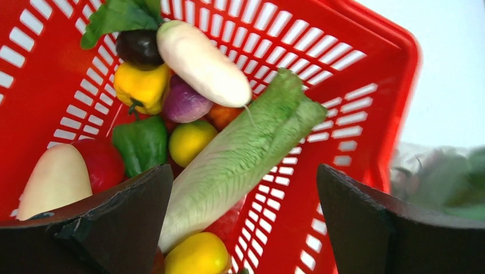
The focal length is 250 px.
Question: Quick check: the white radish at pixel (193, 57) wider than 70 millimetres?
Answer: No.

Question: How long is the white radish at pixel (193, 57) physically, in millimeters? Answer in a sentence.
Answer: Tip to tip, the white radish at pixel (193, 57) measures about 129 millimetres.

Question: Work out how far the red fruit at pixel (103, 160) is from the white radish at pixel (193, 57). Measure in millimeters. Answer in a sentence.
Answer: Between the red fruit at pixel (103, 160) and the white radish at pixel (193, 57), the distance is 155 millimetres.

